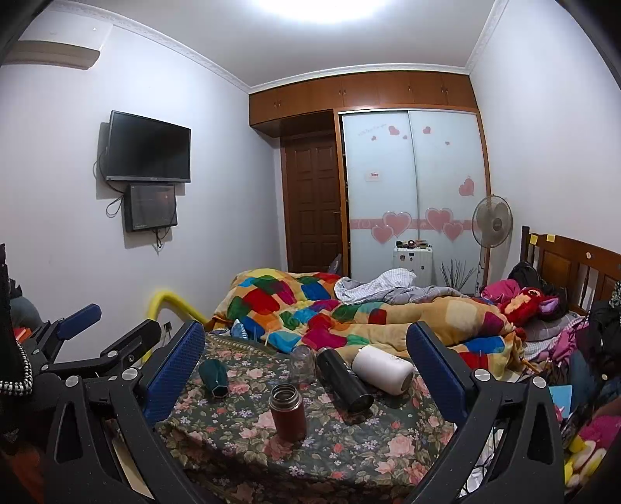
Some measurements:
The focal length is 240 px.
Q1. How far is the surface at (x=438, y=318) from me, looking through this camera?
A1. 0.76 meters

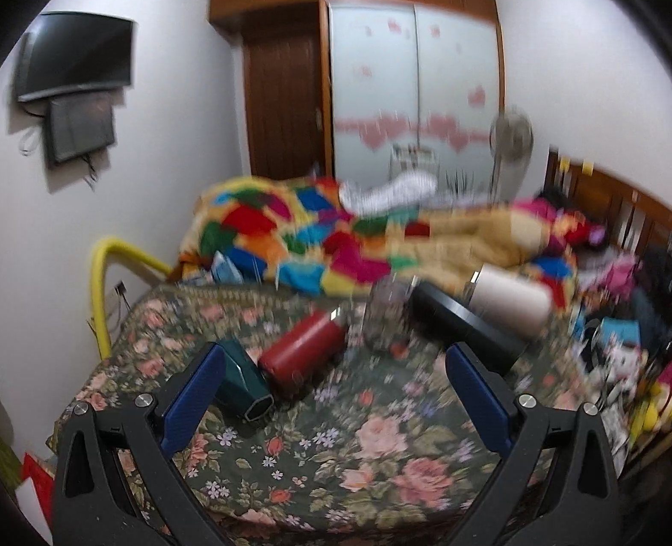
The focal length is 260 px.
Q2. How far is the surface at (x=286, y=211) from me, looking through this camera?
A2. 0.92 meters

